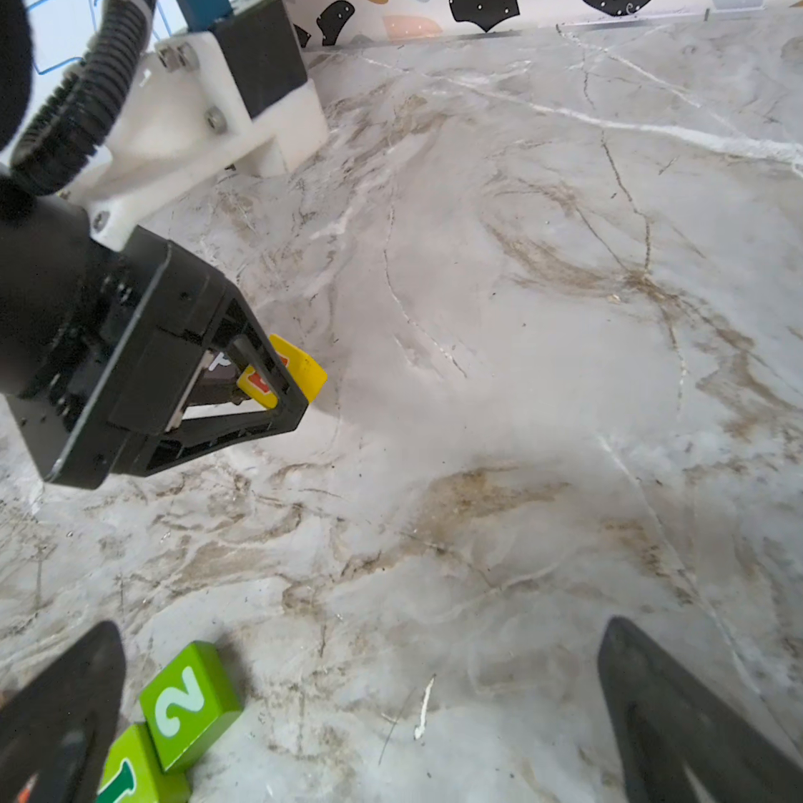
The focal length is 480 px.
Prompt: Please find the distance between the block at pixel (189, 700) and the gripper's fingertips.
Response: 0.130m

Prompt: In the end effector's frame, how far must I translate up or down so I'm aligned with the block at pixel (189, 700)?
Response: down by 0.100m

